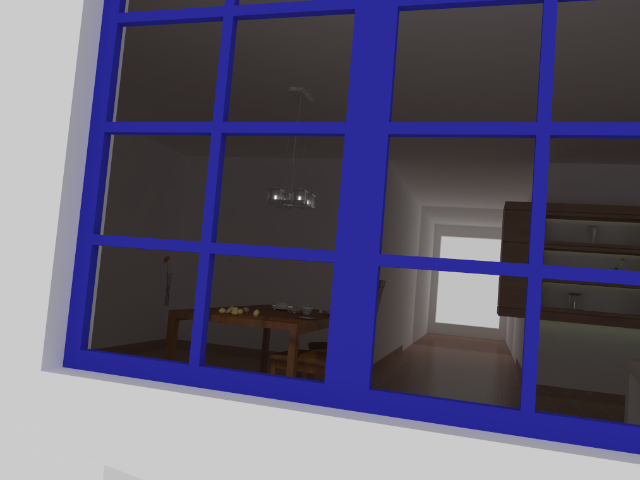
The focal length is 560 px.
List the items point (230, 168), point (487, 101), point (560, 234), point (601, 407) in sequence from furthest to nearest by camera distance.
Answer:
point (230, 168)
point (560, 234)
point (601, 407)
point (487, 101)

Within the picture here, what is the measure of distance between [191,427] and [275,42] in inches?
109

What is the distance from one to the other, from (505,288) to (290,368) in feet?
10.4

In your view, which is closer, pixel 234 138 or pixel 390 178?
pixel 234 138

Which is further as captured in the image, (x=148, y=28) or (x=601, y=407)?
(x=601, y=407)

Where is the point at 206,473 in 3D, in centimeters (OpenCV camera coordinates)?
(-28, 58, 139)

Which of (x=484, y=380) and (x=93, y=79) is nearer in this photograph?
(x=93, y=79)

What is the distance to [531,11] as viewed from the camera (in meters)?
2.91

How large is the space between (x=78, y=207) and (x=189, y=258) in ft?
18.7

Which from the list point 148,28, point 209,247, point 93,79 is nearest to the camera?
point 209,247

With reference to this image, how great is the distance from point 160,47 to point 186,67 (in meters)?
0.36

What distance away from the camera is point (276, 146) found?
642 centimetres

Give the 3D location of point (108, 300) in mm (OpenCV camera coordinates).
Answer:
(-2279, 657, 6030)

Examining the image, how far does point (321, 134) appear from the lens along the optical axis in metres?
1.49

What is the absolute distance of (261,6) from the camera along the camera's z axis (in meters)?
1.56

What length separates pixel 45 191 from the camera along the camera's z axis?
1.60 m

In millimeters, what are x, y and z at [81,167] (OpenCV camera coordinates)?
(-707, -216, 1661)

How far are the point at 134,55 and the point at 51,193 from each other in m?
2.72

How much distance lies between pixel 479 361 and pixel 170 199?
5.00m

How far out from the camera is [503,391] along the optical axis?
596 centimetres

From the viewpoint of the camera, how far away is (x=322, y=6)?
1506 mm

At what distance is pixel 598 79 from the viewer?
373cm

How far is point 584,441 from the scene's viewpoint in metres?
1.24
